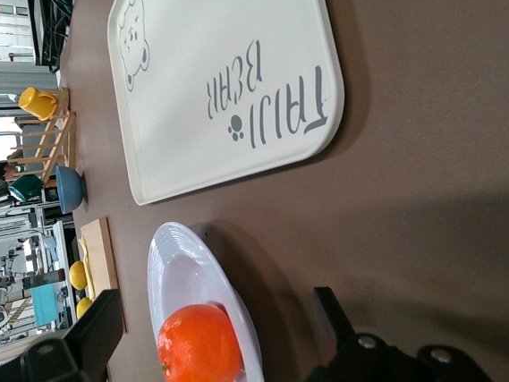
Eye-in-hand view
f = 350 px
**Question:** To narrow the gripper's gap from the plate @ 186,275, is a move to the left or to the right needed?
**Answer:** left

**Question:** moving the gripper right: does that increase its distance from the orange @ 198,345?
**Answer:** yes

**Question:** Compared to the orange @ 198,345, is the tray @ 225,68 down or up on screen?
**Answer:** up

